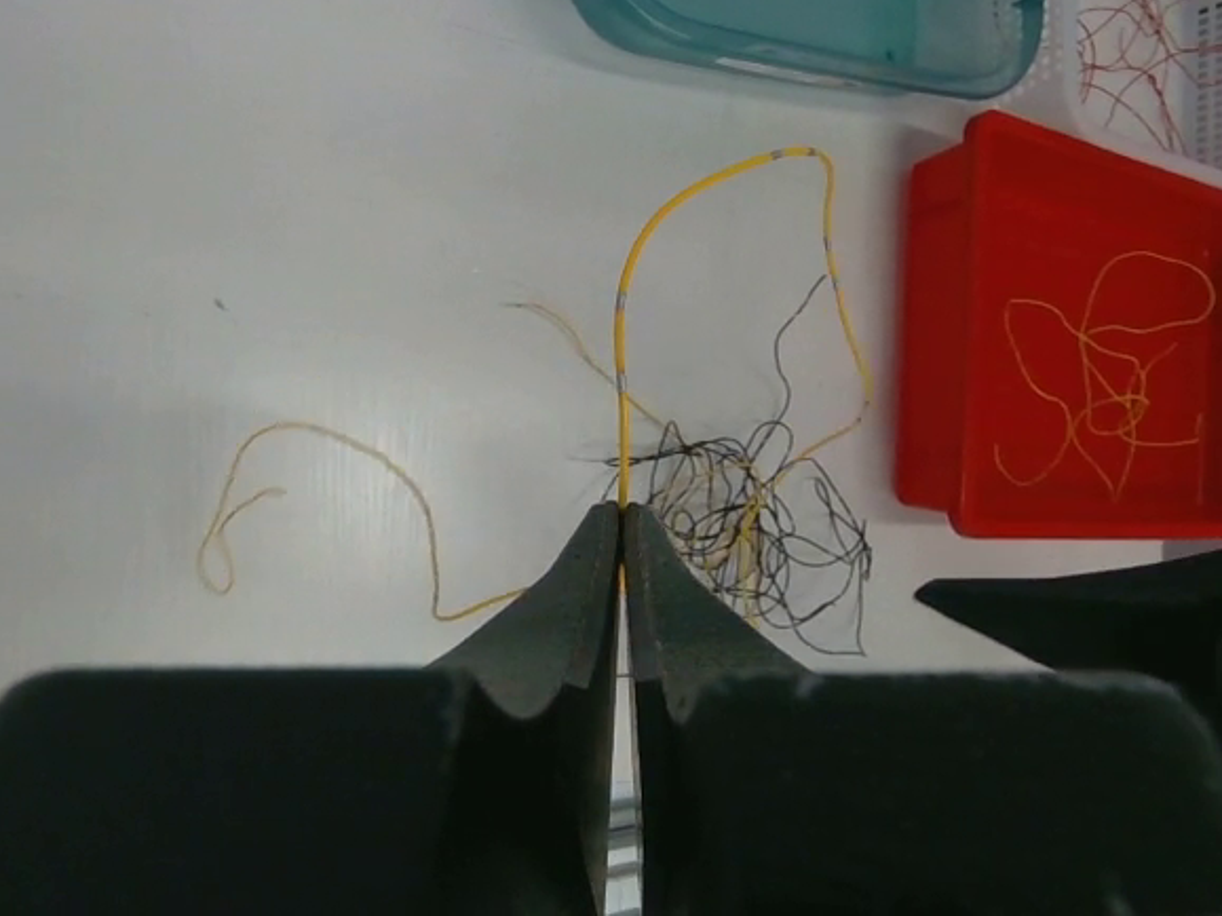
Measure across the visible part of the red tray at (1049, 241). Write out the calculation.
Actual size ≈ 28.9 cm
Edge pixels: (1097, 148), (1097, 537)
Apparent size = 537 − 148 = 389 px
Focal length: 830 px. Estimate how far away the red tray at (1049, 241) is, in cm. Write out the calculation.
Distance from the camera = focal length × actual size ÷ apparent size = 830 × 28.9 ÷ 389 = 61.7 cm
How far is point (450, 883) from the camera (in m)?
0.03
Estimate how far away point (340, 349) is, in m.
0.45
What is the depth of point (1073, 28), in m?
0.56
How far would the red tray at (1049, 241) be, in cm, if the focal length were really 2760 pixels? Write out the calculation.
Distance from the camera = focal length × actual size ÷ apparent size = 2760 × 28.9 ÷ 389 = 205.0 cm
